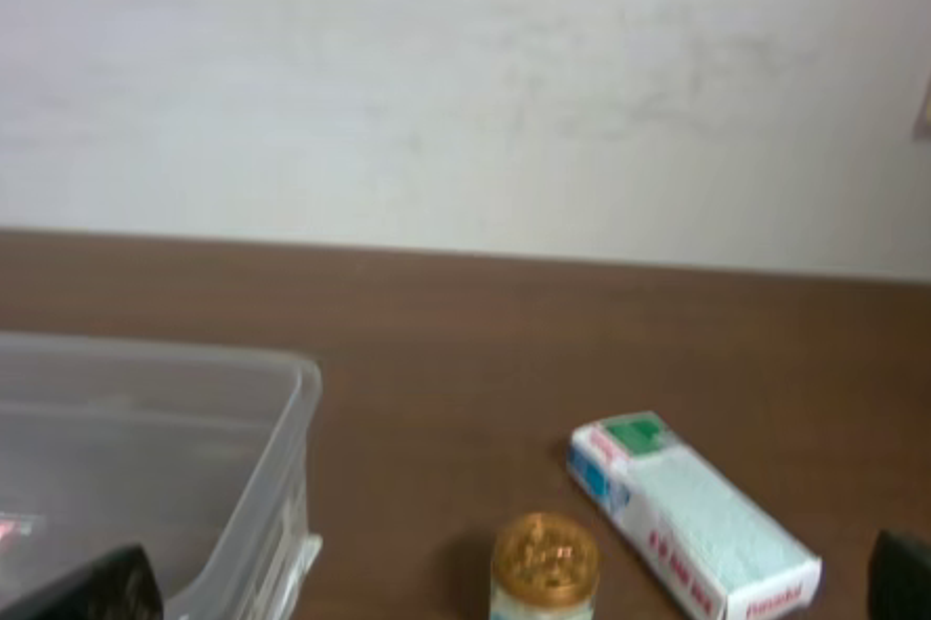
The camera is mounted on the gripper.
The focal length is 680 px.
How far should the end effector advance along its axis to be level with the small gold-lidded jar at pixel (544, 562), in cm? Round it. 12cm in the pointing direction.
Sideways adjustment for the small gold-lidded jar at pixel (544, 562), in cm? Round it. My estimate is 2cm right.
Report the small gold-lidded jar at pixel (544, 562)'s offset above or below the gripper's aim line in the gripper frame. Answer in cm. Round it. The gripper should go 11cm down.
